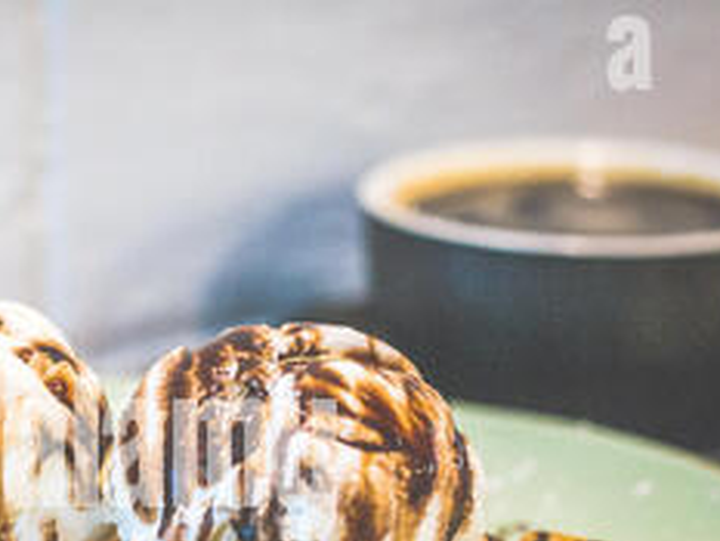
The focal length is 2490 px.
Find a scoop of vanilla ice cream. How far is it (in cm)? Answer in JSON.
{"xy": [298, 480], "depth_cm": 36.2}
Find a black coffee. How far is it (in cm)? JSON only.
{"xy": [588, 205], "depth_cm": 54.3}
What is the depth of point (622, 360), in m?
0.501
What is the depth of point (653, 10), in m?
0.660
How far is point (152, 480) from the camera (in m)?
0.372
